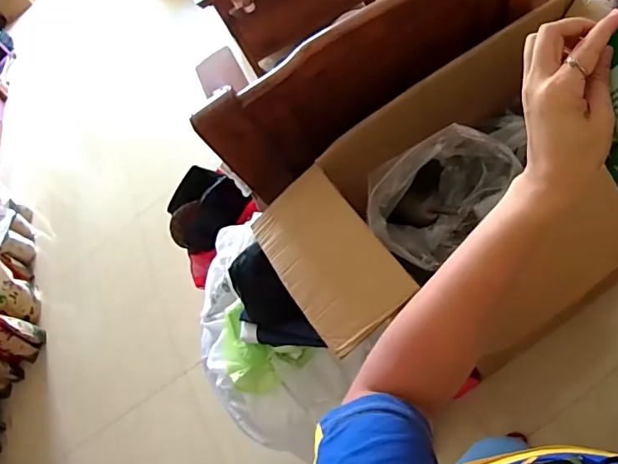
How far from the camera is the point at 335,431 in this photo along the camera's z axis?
13.58 inches

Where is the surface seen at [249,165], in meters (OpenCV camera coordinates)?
(-0.113, -0.118, 0.932)

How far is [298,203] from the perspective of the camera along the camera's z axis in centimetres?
84.0

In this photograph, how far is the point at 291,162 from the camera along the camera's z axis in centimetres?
97.9

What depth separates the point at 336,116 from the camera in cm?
95.0

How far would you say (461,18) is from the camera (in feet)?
2.940

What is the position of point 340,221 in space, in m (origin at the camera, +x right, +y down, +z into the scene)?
(0.048, -0.016, 0.782)

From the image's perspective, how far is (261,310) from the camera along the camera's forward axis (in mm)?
1068

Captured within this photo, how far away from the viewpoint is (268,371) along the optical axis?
106.3cm

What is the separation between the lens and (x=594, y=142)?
30.9 centimetres

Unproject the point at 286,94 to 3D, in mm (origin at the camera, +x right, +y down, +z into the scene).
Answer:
(-45, -231, 855)

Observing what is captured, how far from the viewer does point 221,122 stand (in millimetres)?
835
